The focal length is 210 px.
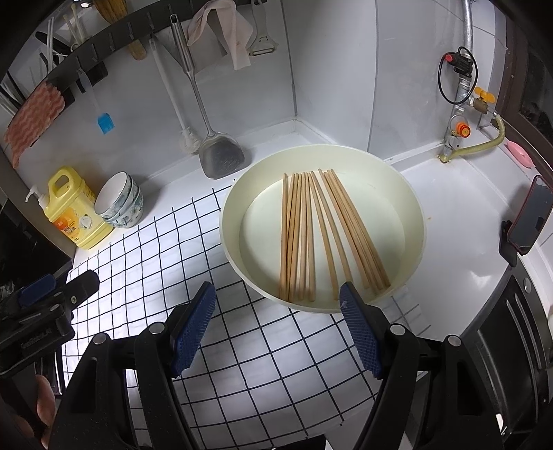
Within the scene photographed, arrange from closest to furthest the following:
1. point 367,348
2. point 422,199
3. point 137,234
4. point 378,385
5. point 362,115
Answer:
1. point 367,348
2. point 378,385
3. point 362,115
4. point 422,199
5. point 137,234

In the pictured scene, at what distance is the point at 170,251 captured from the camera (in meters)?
0.364

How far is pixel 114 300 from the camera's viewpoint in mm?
317

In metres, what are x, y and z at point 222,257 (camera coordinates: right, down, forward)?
(-0.091, 0.036, 0.342)

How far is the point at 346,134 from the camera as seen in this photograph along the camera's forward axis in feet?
1.206

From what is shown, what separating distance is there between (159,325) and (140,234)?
40.2cm

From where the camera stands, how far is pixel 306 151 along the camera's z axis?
14.17 inches

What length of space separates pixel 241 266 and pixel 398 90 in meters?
0.376

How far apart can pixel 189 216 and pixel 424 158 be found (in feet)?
1.831

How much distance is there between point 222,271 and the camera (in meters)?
0.328

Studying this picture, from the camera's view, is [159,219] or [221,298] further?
[159,219]

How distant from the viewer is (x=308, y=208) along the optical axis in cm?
34.3

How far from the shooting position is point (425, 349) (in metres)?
0.060

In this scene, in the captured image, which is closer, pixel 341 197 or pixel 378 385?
pixel 378 385

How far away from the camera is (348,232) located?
1.008 feet

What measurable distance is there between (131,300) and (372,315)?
0.400 metres

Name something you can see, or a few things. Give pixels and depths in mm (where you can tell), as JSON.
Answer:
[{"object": "stand", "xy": [508, 245]}, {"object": "black grid", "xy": [263, 357], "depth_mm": 248}, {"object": "round cream basin", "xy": [238, 197], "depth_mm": 331}]

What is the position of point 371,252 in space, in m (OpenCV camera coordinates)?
(0.135, 0.023, 0.286)
